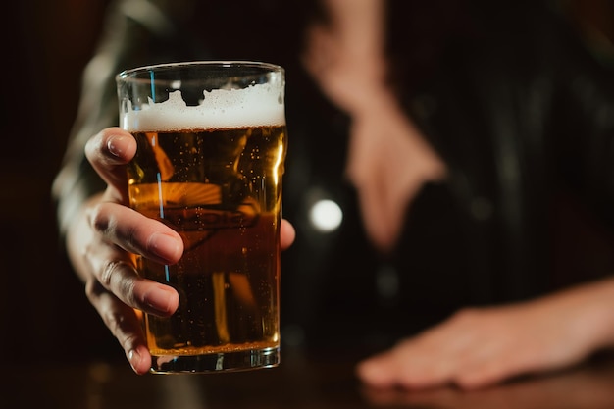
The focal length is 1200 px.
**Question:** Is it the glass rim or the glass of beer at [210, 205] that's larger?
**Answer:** the glass of beer

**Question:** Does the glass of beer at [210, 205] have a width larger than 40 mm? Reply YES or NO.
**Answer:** YES

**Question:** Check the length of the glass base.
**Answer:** about 64 mm

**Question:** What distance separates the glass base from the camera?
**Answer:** about 598 mm

